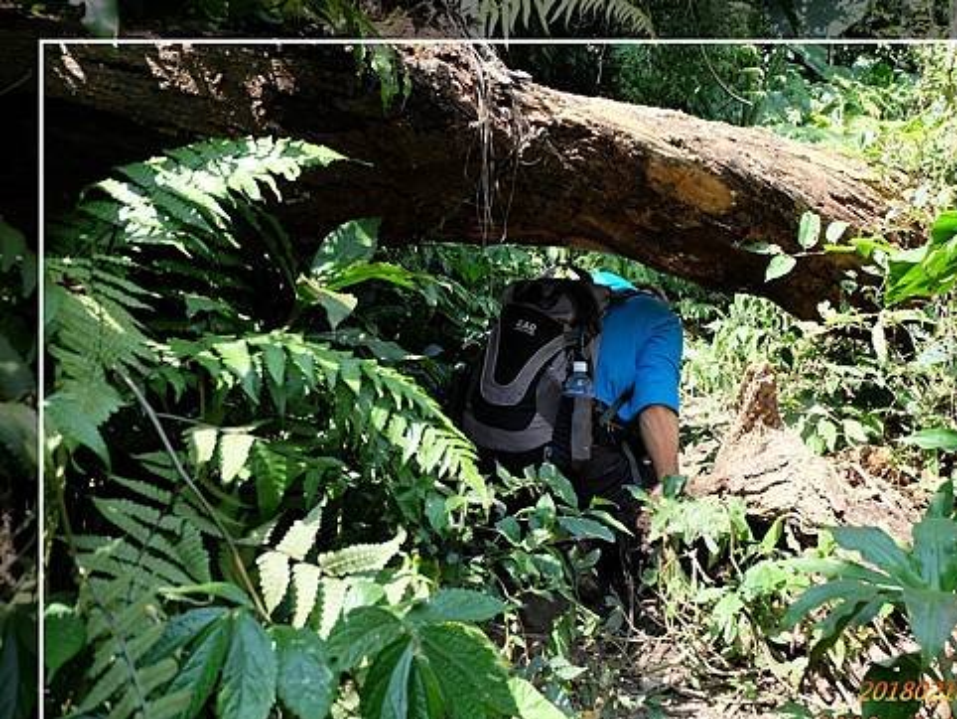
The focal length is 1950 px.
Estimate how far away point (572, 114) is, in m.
5.454
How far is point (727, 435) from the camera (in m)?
4.528
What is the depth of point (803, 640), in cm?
418.9
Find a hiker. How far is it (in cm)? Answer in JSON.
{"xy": [582, 390], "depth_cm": 430.4}
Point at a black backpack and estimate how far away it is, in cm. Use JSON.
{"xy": [537, 374], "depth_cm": 441.4}
